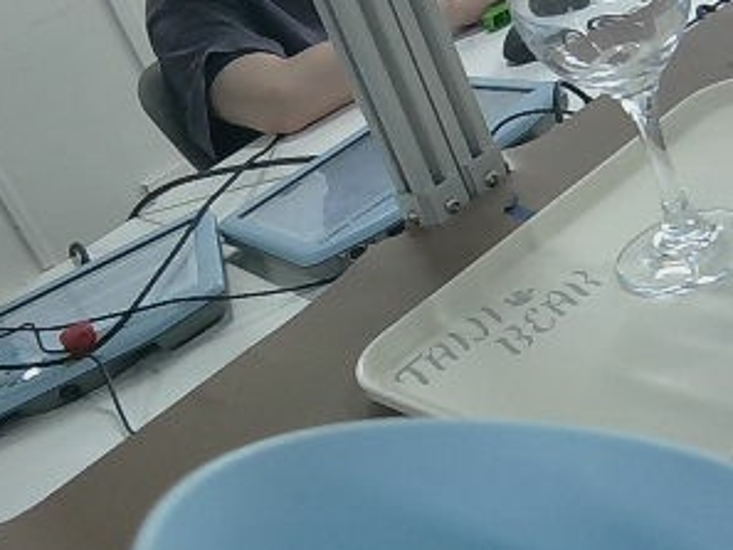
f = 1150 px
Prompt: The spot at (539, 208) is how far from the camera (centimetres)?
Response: 64.7 cm

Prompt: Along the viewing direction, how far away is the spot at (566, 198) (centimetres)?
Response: 61.8 cm

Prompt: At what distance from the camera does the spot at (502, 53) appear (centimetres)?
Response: 126.9 cm

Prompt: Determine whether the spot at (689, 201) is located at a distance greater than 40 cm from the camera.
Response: yes

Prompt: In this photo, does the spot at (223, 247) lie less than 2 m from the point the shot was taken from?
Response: yes

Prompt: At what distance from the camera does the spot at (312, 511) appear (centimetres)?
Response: 16.1 cm

